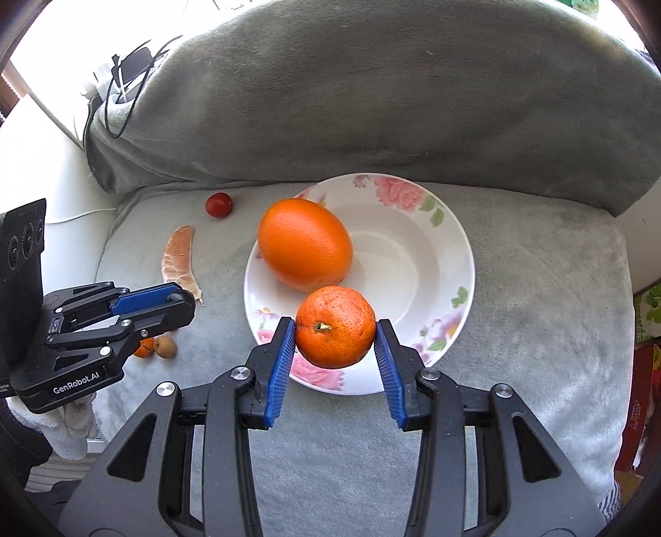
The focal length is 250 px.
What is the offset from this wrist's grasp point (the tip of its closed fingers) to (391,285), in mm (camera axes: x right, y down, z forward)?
(46, -17, 68)

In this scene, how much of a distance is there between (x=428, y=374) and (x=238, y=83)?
0.700ft

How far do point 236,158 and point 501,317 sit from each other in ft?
0.97

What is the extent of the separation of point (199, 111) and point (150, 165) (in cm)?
17.4

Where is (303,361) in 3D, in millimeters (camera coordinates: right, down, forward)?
(-20, 73, 173)

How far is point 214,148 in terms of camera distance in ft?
0.76

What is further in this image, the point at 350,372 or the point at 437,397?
the point at 350,372

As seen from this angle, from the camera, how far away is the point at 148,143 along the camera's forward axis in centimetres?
23.3

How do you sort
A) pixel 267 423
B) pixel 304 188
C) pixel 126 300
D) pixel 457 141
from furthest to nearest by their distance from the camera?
pixel 304 188
pixel 457 141
pixel 126 300
pixel 267 423

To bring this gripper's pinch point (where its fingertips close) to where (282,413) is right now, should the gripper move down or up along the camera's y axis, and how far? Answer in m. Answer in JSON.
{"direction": "down", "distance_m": 0.090}

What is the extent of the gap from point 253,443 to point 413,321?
0.17 metres

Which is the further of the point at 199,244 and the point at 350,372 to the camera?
the point at 199,244

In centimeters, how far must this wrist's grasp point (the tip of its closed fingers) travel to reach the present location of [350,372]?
5.3

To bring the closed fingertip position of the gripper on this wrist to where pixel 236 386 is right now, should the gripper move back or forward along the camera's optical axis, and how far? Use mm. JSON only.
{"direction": "back", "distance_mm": 60}

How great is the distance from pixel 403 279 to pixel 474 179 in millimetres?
124

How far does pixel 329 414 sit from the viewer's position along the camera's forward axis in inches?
6.76

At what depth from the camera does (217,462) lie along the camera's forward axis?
0.04m

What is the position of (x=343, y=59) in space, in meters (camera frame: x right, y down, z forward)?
(0.007, -0.135, 0.131)

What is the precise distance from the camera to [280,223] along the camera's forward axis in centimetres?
17.2

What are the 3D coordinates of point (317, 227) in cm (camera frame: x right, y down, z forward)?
(-1.0, -2.2, 16.9)

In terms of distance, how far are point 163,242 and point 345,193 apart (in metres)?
0.27

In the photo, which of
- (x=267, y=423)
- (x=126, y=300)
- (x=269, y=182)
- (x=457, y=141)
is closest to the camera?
(x=267, y=423)

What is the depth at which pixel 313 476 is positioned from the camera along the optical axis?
14.9 cm

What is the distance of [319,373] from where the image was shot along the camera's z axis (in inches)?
6.48

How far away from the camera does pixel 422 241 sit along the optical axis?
0.637ft

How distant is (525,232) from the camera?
18.3 cm

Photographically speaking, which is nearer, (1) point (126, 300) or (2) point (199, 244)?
(1) point (126, 300)
